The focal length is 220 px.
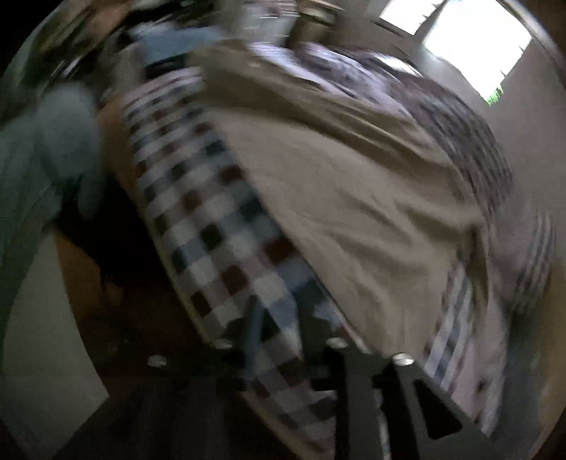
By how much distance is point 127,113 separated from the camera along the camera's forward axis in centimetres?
26.8

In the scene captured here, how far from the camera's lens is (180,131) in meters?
0.254

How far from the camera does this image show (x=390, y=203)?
0.296 m

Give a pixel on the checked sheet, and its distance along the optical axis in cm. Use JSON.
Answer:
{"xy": [212, 226], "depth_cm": 20.5}

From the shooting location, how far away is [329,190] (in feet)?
0.835

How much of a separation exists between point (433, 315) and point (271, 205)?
26.5 cm

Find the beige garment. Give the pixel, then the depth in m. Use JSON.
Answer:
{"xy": [347, 197], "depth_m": 0.260}

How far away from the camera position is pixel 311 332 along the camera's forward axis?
8.8 cm

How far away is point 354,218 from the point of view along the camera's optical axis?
0.247 metres

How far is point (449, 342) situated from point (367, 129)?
1.327 feet

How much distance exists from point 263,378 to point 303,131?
0.324 meters

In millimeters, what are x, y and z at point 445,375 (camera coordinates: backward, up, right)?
(-194, -179, 229)

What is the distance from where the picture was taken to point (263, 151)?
0.824ft

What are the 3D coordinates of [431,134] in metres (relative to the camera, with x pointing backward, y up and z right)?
(-0.584, 0.416, 0.564)

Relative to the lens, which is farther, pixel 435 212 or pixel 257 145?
pixel 435 212

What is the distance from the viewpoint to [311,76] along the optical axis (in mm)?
606

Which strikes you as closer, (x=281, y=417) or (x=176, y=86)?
(x=281, y=417)

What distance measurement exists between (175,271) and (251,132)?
0.202 meters

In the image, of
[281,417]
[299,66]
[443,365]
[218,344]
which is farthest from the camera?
[299,66]
